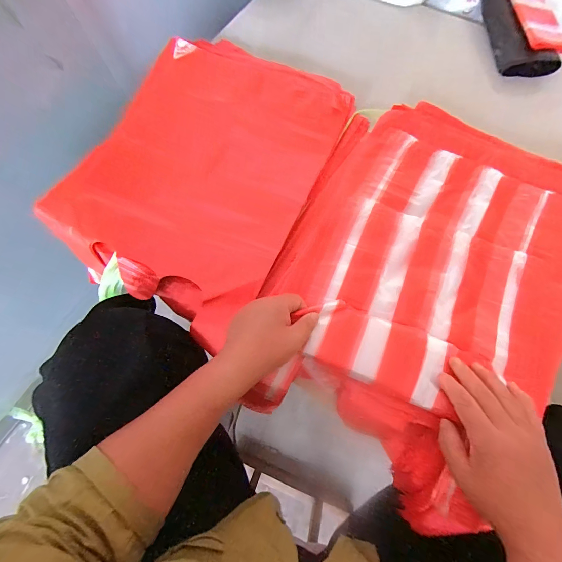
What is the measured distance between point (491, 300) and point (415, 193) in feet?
0.614

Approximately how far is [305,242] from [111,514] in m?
0.365

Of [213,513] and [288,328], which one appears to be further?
[213,513]

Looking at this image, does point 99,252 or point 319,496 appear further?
point 319,496

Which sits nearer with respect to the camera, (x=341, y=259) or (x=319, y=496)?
(x=341, y=259)

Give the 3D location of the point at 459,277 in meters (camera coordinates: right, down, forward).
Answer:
(0.240, -0.005, 0.404)

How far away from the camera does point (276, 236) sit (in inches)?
19.70

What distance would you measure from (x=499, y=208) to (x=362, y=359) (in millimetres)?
303

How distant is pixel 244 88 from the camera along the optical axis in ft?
1.704

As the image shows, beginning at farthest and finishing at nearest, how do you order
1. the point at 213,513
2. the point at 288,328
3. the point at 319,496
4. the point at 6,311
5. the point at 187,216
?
the point at 319,496 > the point at 6,311 > the point at 187,216 > the point at 213,513 > the point at 288,328

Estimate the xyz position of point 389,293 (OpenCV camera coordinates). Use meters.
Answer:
(0.146, 0.017, 0.405)

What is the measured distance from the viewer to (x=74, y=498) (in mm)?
257

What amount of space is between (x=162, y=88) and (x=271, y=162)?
239 mm

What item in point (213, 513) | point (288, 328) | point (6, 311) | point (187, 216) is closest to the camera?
point (288, 328)

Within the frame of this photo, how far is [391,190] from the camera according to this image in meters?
0.465

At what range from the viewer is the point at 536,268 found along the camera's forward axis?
0.419m

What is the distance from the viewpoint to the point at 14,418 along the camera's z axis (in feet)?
2.571

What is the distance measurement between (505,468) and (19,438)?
3.555 feet

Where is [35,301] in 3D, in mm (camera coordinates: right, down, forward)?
(-570, 48, 698)

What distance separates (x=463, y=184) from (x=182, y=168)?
0.438 meters

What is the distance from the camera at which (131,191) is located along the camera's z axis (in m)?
0.466

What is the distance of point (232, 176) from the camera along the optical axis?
507mm

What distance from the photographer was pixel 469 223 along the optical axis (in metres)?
0.428
